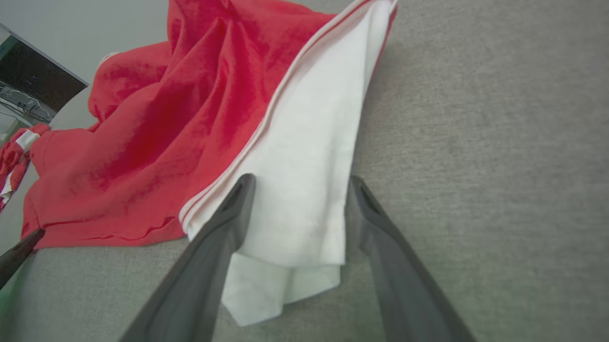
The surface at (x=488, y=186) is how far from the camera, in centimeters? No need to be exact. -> 9cm
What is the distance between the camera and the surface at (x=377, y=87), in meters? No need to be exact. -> 0.14m
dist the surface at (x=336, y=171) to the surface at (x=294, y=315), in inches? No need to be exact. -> 3in
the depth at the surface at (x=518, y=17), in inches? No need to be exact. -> 5in
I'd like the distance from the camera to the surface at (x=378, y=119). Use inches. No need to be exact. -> 5in
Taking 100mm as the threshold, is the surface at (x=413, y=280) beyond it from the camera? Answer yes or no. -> no
